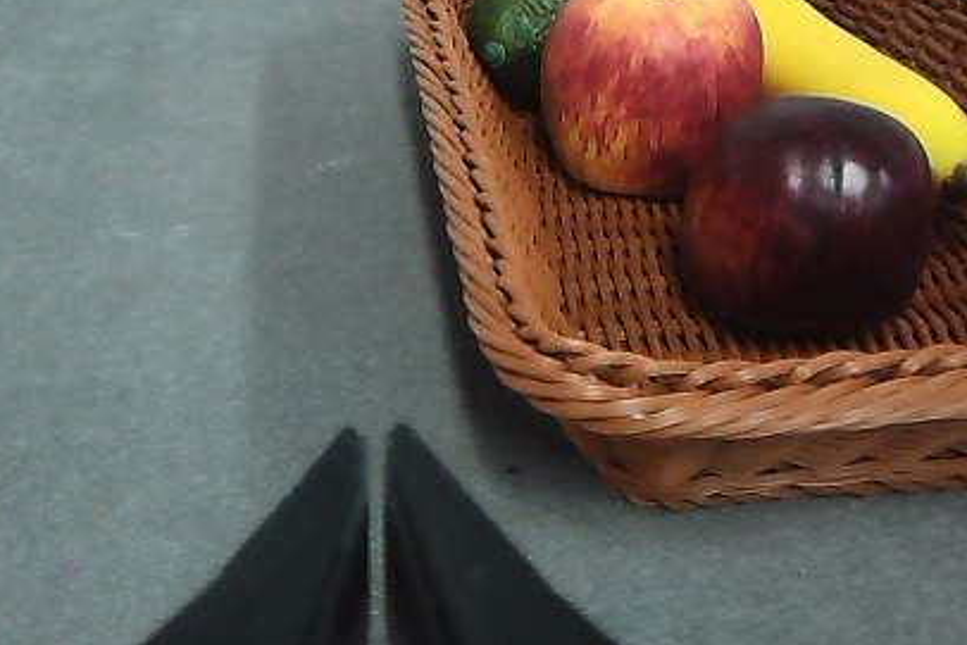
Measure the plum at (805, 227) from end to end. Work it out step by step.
True span ~ 6.2 cm
Edges: (796, 335), (817, 98)
Span in the image = sqrt((817 - 796)**2 + (335 - 98)**2) = 238 px
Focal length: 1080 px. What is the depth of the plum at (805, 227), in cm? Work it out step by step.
Distance from the camera = focal length * true span / span in the image = 1080 * 6.2 / 238 = 28.1 cm
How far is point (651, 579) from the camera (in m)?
0.24
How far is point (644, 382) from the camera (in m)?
0.21
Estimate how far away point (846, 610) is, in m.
0.24
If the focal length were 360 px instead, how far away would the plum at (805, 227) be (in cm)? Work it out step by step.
Distance from the camera = focal length * true span / span in the image = 360 * 6.2 / 238 = 9.4 cm
